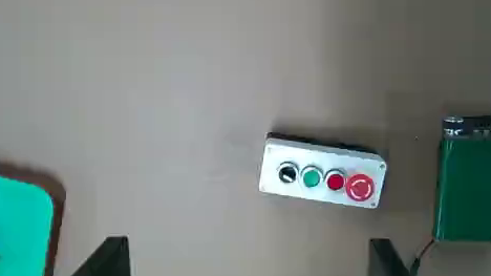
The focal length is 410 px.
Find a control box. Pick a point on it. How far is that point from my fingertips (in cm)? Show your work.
Where the fingertips would meet: at (251, 245), depth ~ 15.6 cm
Control box: at (300, 169), depth ~ 56.4 cm
Ahead = object depth - fingertip depth = 56.4 - 15.6 = 40.8 cm
Right of the fingertips ~ 4.6 cm
Down from the fingertips ~ 2.8 cm
Total distance = sqrt(ahead**2 + right**2 + down**2) = sqrt(40.8**2 + 4.6**2 + 2.8**2) = 41.2 cm
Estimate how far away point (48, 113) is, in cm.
62.0
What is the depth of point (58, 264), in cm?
67.0
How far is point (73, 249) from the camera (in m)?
0.665
